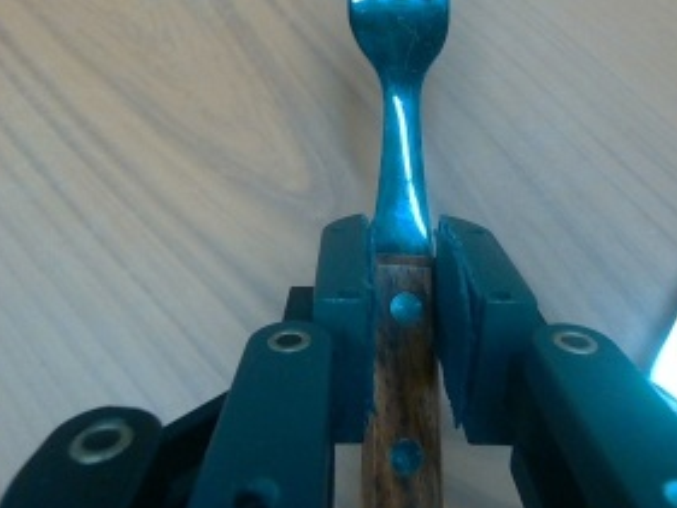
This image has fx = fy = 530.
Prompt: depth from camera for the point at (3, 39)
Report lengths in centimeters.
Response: That's 15.3 cm.

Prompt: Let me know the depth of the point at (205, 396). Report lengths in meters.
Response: The point at (205, 396) sits about 0.126 m away.

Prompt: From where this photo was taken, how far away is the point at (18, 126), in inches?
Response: Depth: 5.7 in.

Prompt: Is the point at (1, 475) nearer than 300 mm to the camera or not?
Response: yes

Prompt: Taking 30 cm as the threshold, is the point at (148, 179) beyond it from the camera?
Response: no

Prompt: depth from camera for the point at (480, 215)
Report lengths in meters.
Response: Somewhere near 0.132 m.

